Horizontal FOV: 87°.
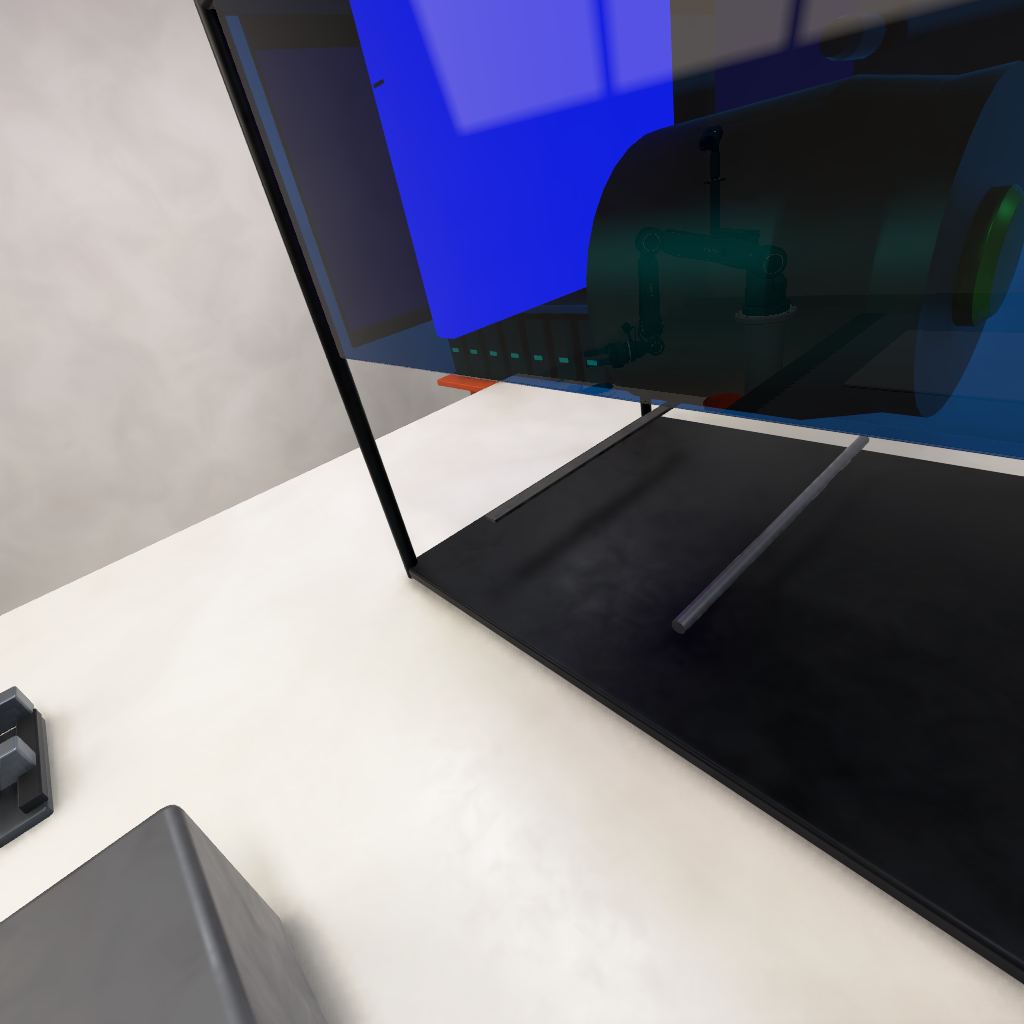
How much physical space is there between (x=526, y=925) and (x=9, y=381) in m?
3.26

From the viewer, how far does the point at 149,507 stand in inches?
119.17

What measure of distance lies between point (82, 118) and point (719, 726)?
3504mm

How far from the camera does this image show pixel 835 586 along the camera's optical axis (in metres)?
0.77

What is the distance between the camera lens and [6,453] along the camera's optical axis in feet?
8.44

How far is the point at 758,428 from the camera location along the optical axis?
1.28 m

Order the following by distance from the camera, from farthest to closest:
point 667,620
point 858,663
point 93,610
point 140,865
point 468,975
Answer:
point 93,610, point 667,620, point 858,663, point 468,975, point 140,865

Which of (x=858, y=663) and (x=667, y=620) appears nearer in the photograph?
(x=858, y=663)

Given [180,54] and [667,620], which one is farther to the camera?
[180,54]

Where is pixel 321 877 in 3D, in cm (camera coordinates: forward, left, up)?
(58.5, 20.8, -39.9)

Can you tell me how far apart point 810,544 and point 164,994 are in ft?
2.94

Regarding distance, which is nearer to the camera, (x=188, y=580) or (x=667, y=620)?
(x=667, y=620)

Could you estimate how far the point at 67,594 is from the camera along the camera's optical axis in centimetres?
124.9

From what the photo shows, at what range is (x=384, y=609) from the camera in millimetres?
967

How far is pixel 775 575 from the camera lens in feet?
2.65

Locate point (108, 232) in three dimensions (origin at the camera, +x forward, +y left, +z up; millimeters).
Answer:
(2603, 1957, 1356)

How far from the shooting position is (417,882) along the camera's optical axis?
22.11 inches

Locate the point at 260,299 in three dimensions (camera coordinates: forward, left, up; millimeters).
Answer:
(3117, 1461, 1234)

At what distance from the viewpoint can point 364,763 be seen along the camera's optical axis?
2.292 feet

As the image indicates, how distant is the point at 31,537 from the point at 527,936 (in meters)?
3.31

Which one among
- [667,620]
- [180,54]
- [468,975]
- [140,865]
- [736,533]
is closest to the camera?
[140,865]

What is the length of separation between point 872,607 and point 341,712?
75.2cm

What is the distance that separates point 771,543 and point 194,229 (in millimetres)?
3248
